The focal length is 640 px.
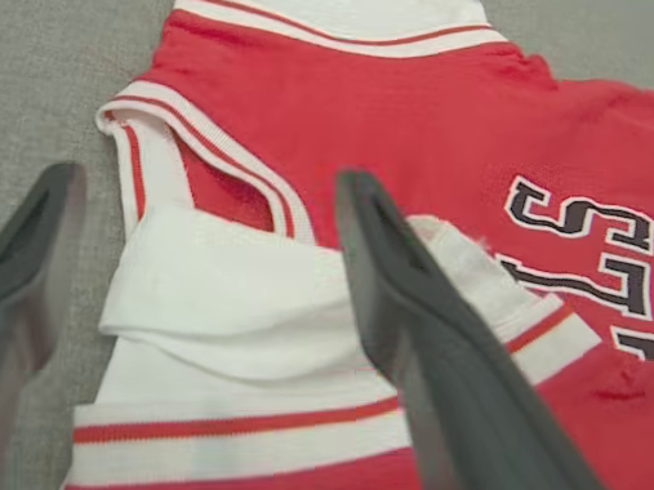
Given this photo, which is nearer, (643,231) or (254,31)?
(254,31)

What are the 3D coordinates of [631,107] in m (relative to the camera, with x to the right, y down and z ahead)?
(0.141, -0.066, 0.323)

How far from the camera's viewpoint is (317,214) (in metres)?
0.207

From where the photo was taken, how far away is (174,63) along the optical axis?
0.220 m

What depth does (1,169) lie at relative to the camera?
6.98 inches

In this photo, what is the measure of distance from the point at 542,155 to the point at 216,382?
0.176 metres

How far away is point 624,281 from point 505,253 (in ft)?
0.156

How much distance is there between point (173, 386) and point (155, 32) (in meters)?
0.152

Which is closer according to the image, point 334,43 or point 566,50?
point 334,43

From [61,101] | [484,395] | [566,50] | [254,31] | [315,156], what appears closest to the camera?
[484,395]

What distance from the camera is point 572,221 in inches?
10.11

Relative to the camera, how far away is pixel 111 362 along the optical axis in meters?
0.149

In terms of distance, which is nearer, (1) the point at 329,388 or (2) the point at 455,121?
(1) the point at 329,388

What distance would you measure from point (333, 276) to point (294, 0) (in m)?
0.161

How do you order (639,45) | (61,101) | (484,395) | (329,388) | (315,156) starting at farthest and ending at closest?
(639,45)
(315,156)
(61,101)
(329,388)
(484,395)

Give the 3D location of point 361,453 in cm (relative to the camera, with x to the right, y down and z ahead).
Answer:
(0.7, 5.0, 16.6)

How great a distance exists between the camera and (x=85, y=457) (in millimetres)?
134

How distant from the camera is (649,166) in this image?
0.298 meters

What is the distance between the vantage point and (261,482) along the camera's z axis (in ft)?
0.494

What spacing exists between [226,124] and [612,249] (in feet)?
0.485

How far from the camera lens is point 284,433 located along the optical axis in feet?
0.518

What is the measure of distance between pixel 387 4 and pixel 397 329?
264mm

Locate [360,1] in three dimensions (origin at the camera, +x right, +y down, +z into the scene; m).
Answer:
(0.018, -0.120, 0.309)
